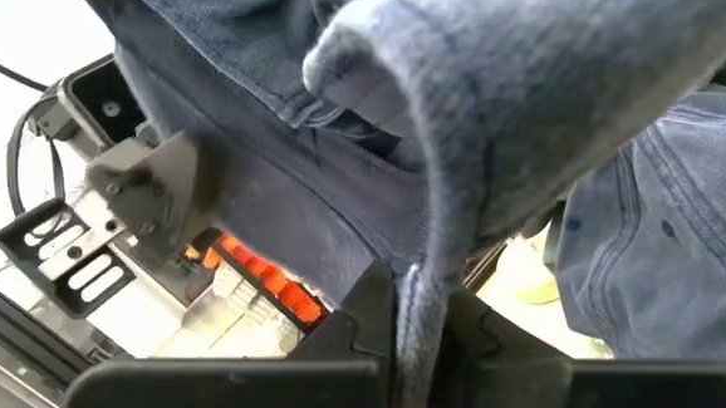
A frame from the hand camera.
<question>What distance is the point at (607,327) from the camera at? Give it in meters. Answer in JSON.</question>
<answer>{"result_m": 0.245}</answer>
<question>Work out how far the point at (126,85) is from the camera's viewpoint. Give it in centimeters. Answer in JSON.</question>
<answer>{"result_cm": 23.6}</answer>
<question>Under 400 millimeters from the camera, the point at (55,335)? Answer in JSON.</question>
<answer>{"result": false}</answer>
